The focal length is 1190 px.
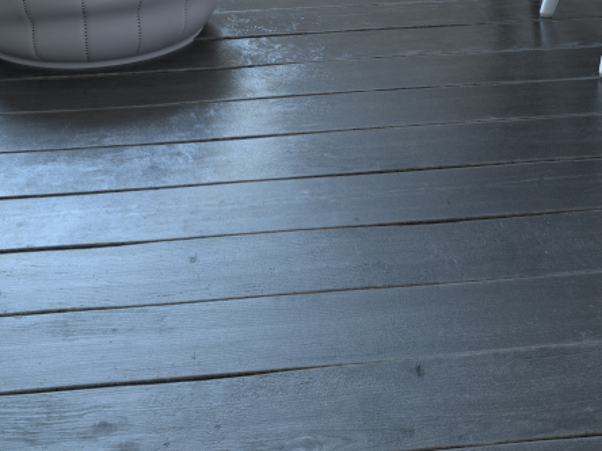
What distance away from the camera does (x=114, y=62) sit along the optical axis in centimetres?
250

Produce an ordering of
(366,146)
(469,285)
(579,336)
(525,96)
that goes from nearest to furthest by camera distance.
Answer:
1. (579,336)
2. (469,285)
3. (366,146)
4. (525,96)

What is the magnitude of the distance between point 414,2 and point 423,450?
5.25ft

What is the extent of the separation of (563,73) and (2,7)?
116 centimetres

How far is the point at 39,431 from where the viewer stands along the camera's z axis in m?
1.48

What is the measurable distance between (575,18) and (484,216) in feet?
3.23

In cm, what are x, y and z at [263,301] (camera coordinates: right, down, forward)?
(-5, 10, 171)

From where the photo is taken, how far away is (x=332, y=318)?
1676 millimetres

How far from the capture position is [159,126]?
223cm

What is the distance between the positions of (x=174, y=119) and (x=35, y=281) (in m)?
0.58

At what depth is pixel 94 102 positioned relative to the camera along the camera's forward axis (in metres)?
2.34

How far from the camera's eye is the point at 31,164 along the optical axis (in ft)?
6.88

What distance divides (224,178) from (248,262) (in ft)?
0.91

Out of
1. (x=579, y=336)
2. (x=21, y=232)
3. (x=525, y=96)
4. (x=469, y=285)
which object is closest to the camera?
(x=579, y=336)

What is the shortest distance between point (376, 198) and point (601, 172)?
15.5 inches

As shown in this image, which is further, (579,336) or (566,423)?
(579,336)

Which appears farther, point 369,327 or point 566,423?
point 369,327

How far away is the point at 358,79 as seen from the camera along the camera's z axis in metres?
2.41

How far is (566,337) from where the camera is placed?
1632 millimetres

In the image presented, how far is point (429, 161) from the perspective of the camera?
209 cm

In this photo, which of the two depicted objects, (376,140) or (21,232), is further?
(376,140)

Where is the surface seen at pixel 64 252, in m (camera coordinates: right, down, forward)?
(-0.36, 0.04, 1.84)

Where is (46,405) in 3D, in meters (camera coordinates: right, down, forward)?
(-0.31, 0.21, 1.52)
